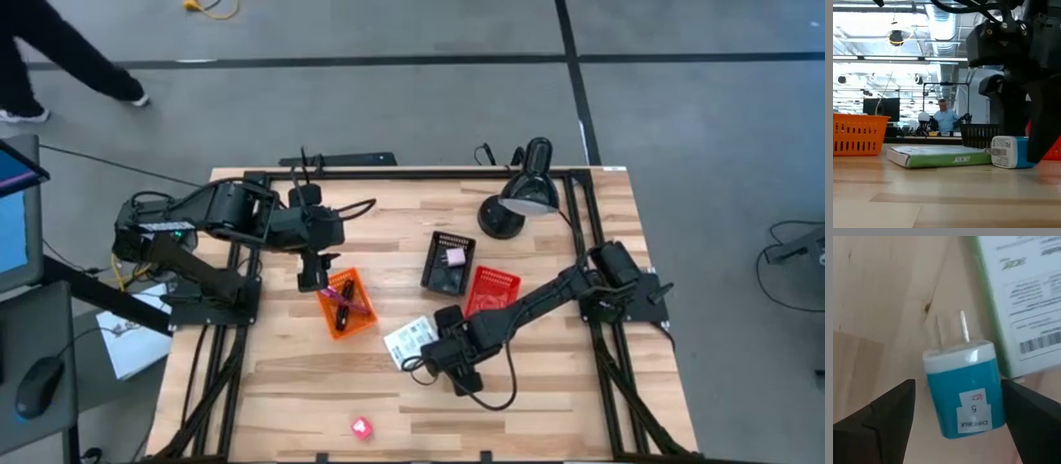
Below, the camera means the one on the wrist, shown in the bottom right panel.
[request] The blue-and-white charger at column 964, row 390 closer than 40 mm to the fingertips?
[reply] yep
